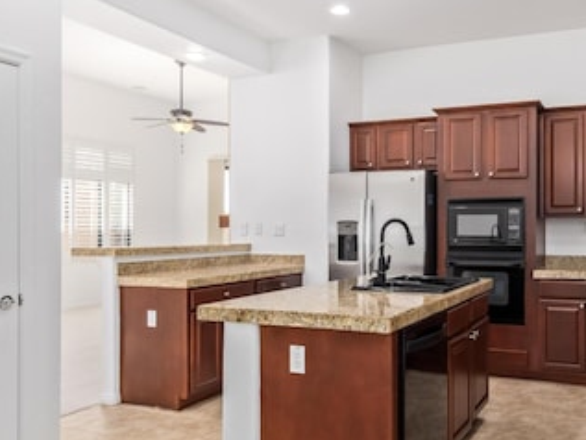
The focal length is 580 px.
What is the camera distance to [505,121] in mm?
4768

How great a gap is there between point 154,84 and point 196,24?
3847 mm

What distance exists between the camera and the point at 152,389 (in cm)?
441

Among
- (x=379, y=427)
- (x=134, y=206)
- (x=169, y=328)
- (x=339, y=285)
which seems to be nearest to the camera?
(x=379, y=427)

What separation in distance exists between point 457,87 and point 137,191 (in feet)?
18.7

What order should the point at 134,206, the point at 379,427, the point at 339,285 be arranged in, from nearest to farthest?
the point at 379,427 < the point at 339,285 < the point at 134,206

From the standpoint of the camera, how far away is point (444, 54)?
5714 millimetres

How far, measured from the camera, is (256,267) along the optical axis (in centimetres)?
528

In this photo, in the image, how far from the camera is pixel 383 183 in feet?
16.9

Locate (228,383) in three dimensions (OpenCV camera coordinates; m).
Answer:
(-0.27, 0.71, 2.59)

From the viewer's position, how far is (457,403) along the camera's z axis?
2970 millimetres

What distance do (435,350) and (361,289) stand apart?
0.59 metres

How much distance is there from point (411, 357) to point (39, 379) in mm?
1908

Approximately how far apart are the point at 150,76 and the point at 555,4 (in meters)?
5.47

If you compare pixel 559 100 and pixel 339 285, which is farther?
pixel 559 100

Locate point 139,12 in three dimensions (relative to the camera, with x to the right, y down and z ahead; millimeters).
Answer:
(-1077, -1511, 4522)

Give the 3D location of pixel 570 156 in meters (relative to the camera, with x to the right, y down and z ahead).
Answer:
(2.37, -0.55, 4.66)

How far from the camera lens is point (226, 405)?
260 cm

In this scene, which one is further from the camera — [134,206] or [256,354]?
[134,206]

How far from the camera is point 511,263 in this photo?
4668mm

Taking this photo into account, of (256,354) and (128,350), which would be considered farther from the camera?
(128,350)

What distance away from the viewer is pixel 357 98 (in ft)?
20.0

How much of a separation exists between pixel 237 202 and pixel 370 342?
13.3 ft
